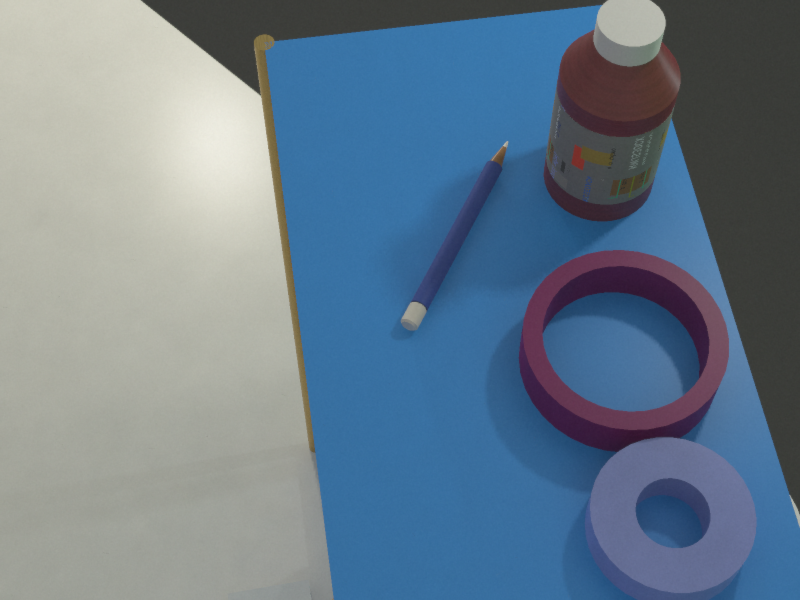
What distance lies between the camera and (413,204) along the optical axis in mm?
687

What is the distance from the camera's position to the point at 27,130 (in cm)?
137.5

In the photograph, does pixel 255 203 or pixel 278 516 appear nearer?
pixel 278 516

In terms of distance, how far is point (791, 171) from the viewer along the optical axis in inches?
89.81

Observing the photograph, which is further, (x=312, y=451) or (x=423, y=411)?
(x=312, y=451)

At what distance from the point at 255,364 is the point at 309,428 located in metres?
0.11

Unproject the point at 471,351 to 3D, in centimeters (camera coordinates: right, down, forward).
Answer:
(3.4, 2.4, 64.4)

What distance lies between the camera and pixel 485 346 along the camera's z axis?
0.65 meters

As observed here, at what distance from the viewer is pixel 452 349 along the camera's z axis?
64.5 centimetres

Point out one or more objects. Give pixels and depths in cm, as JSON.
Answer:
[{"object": "bottle", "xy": [611, 113], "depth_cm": 61.2}]

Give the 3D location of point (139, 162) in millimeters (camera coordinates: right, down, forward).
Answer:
(-259, -137, 1355)

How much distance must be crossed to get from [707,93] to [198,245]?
1.32m

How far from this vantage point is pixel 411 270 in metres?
0.67

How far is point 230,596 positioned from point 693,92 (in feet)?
5.05

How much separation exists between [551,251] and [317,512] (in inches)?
21.78

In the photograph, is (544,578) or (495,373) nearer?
(544,578)

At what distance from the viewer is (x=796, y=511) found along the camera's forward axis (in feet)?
3.67

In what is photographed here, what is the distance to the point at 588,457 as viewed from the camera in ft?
2.02
